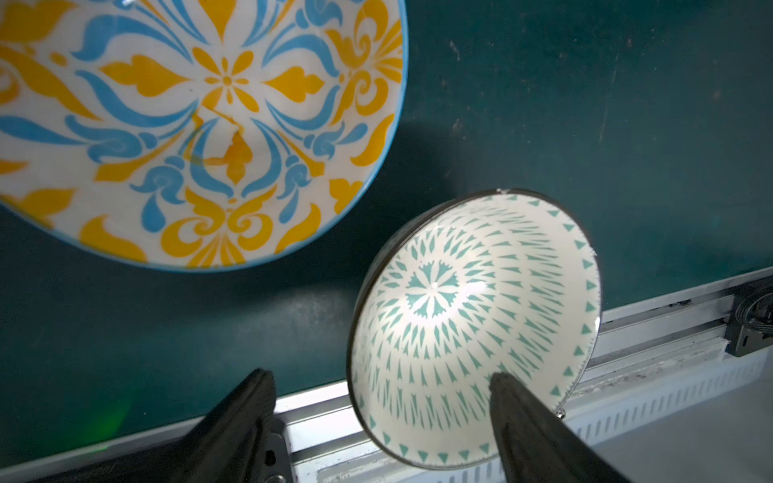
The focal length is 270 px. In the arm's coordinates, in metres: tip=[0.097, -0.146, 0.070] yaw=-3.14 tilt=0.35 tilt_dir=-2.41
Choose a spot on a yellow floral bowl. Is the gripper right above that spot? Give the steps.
Yellow floral bowl: pixel (199, 123)
Where the gripper would land: (371, 354)
Gap right in the picture ≈ -0.062 m
Gap up in the picture ≈ 0.087 m
Picture right, in the arm's axes = (cos(yaw), sin(yaw)) = (cos(-3.14), sin(-3.14)) = (-1.000, -0.002)
Picture up, in the arm's axes = (-sin(yaw), cos(yaw)) = (0.002, -1.000)
Move = gap right * picture right + gap up * picture up = -0.062 * (-1.000, -0.002) + 0.087 * (0.002, -1.000) = (0.062, -0.087) m
Target = tip + move = (0.097, -0.146) + (0.062, -0.087) = (0.159, -0.233) m
Distance to move = sqrt(0.062^2 + (-0.087)^2) = 0.107 m
Lined up (within 0.02 m)? 0.107 >= 0.02, so no
